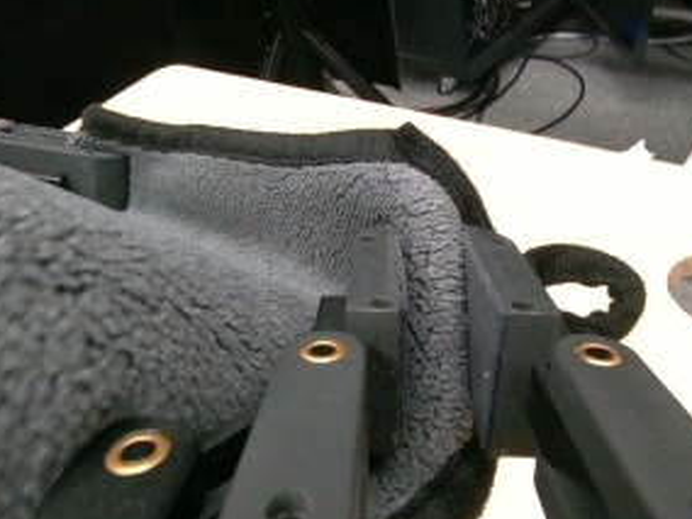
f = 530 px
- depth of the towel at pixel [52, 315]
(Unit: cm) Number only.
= 6.1
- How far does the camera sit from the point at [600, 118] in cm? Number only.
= 133.7
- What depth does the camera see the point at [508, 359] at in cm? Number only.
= 7.4
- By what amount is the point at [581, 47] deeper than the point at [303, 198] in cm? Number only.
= 148.9
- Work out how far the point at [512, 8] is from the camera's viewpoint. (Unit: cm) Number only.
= 155.5
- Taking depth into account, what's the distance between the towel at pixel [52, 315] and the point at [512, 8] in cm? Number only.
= 176.4
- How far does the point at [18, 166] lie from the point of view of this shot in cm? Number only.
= 17.9
